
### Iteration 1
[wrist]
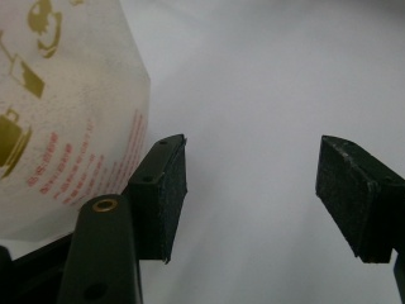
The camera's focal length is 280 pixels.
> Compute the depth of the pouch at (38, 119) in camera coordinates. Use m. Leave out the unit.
0.073
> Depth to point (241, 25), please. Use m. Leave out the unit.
0.250
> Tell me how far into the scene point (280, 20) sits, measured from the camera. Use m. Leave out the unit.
0.256

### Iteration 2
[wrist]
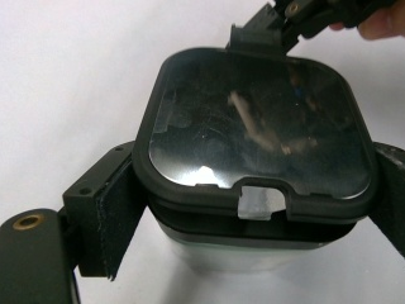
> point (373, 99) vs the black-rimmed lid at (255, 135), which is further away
point (373, 99)
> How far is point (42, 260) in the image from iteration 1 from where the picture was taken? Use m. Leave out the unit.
0.068
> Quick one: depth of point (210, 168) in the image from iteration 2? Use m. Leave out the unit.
0.075
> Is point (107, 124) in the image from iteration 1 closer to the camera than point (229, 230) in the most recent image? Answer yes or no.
no
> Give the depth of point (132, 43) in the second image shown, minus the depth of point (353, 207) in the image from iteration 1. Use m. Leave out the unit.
0.166
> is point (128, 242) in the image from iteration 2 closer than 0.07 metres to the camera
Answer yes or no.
no
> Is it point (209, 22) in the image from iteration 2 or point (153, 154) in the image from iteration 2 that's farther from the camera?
point (209, 22) in the image from iteration 2
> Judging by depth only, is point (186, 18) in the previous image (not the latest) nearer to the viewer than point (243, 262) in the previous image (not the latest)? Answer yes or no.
no
